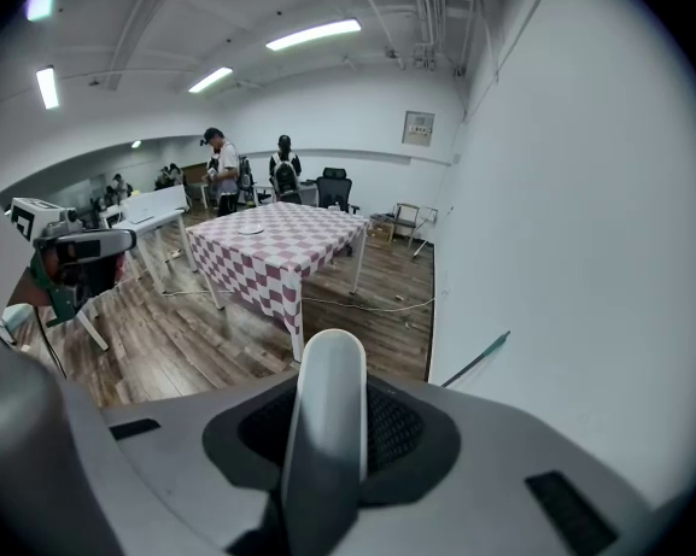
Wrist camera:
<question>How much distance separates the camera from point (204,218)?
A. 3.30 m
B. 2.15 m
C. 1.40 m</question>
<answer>A</answer>
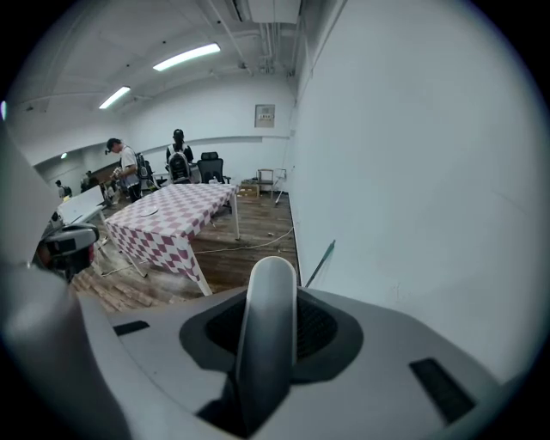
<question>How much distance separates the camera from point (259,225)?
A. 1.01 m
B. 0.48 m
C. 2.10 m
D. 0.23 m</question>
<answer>C</answer>
